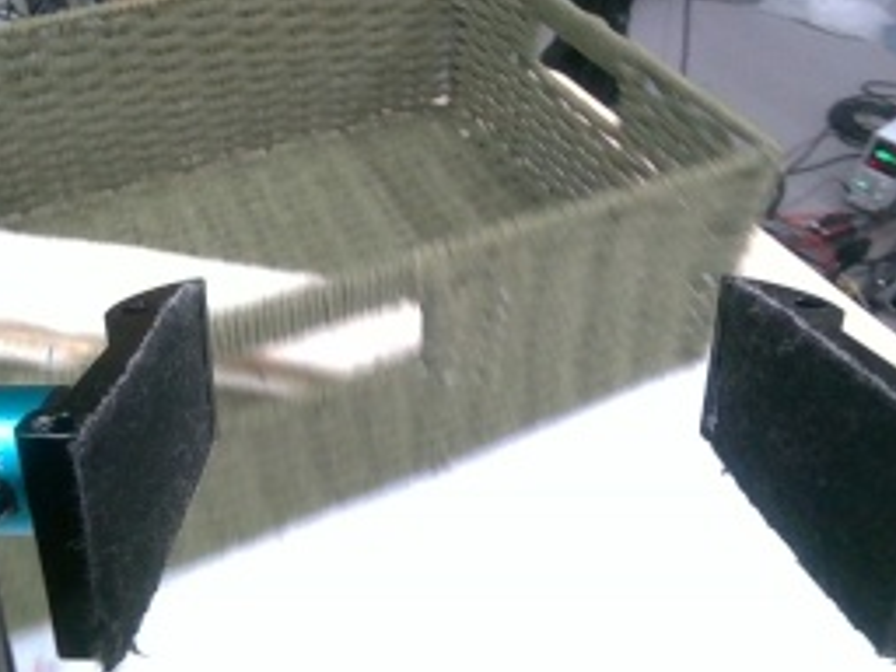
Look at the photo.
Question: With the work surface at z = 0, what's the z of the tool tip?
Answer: Approx. 19.9 cm.

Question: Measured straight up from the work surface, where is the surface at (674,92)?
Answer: Approx. 11.8 cm.

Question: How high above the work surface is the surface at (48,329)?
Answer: Approx. 3.1 cm.

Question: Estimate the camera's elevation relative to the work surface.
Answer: Approx. 28.3 cm.

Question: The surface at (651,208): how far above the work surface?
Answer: Approx. 11.2 cm.

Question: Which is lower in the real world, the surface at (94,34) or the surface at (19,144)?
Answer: The surface at (19,144).

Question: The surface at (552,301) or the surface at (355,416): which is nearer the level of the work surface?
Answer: The surface at (355,416).

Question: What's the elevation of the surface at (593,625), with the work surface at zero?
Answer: Approx. 0.0 cm.

